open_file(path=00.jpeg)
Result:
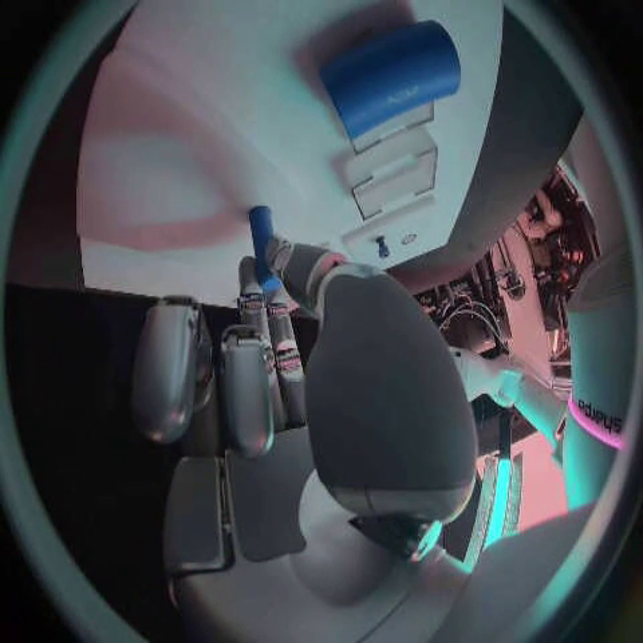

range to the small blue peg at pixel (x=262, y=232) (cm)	11.4
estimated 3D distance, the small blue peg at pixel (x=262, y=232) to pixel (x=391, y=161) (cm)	9.7
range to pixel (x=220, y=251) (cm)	15.6
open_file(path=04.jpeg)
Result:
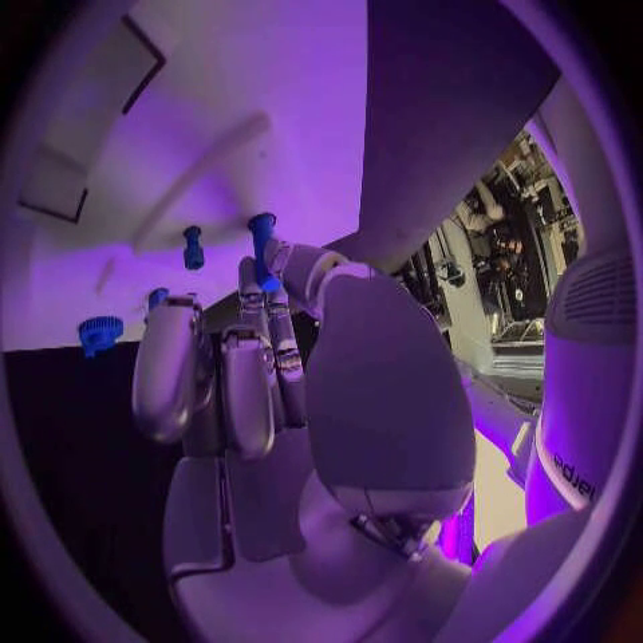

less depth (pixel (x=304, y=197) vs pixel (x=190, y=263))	pixel (x=190, y=263)
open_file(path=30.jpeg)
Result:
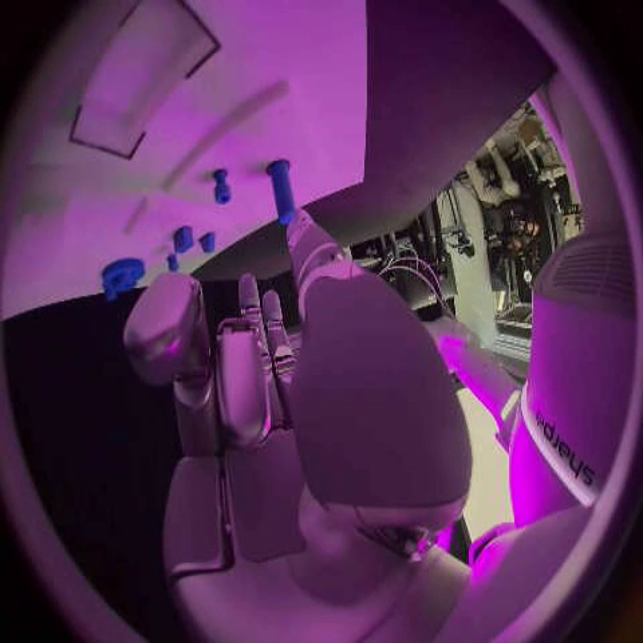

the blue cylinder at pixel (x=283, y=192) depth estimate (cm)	13.0
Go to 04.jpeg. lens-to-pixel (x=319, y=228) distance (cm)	17.6
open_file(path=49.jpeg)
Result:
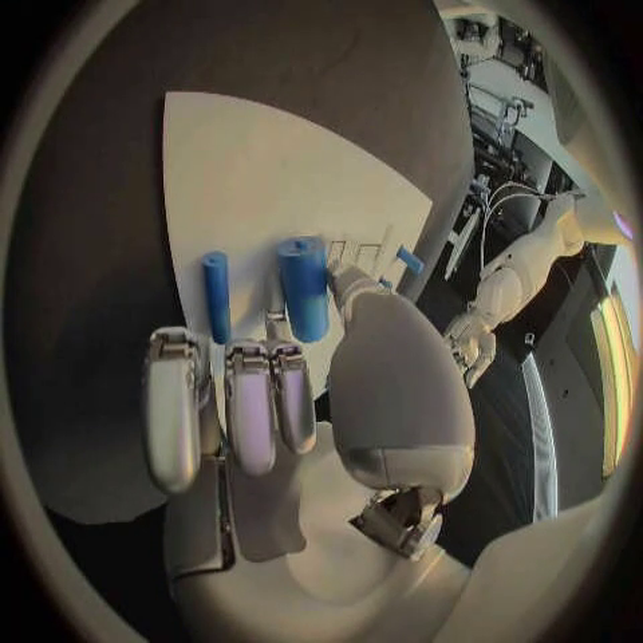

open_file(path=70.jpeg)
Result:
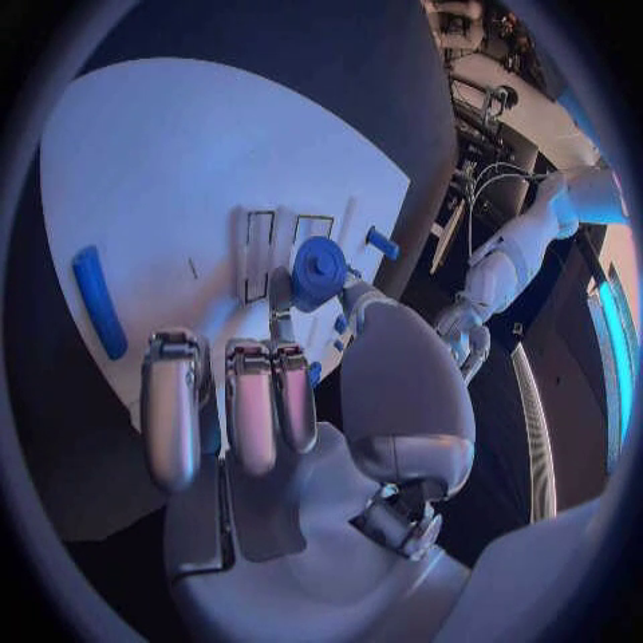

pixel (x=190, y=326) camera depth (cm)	11.0
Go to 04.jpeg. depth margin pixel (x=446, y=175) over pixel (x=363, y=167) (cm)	2.8
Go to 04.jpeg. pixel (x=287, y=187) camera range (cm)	10.8
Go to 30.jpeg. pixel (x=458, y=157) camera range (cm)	17.4
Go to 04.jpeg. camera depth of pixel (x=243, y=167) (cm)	7.8
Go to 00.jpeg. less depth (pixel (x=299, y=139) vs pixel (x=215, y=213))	pixel (x=299, y=139)
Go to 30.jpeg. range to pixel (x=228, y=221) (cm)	19.0
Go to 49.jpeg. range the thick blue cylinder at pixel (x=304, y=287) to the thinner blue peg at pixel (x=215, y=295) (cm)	5.9
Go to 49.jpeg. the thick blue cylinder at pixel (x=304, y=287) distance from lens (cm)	12.5
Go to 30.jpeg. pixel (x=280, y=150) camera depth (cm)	11.9
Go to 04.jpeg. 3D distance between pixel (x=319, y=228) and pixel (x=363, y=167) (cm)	7.0
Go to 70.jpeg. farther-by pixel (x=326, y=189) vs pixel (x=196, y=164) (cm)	7.4
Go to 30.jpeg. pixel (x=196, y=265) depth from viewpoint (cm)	28.5
